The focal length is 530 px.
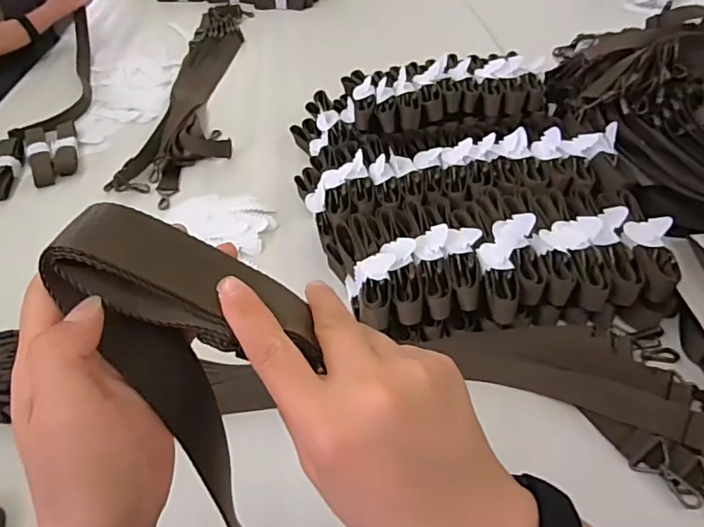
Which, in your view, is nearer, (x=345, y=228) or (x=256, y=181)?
(x=345, y=228)

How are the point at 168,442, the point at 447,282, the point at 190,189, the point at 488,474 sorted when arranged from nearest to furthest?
the point at 488,474
the point at 168,442
the point at 447,282
the point at 190,189

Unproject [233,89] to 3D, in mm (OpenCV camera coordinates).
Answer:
(-290, -424, 1273)

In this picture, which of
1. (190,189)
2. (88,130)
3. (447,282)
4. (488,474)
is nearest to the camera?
(488,474)

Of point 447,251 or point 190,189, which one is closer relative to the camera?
point 447,251

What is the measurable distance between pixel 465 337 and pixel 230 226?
1.360ft

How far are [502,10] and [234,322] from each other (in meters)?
1.742

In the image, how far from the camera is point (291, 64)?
54.40 inches

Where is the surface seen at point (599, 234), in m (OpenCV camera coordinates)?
(0.307, -0.037, 0.688)

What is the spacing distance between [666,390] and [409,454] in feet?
1.660

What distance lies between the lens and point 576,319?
0.691 metres

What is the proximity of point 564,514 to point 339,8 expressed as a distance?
1.717m

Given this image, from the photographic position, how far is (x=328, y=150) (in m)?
0.914

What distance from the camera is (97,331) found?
215 millimetres

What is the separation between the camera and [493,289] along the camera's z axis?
0.656 metres

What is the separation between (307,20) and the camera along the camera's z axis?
5.339 ft

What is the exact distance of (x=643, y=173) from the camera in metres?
0.834

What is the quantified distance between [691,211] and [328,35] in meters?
1.093

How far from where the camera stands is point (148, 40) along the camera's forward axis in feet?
5.089

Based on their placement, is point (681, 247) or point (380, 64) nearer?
point (681, 247)

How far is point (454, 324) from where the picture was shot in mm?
678

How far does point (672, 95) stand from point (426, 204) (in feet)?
1.417

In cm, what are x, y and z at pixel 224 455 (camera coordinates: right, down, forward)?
(-7.7, 11.6, 32.1)
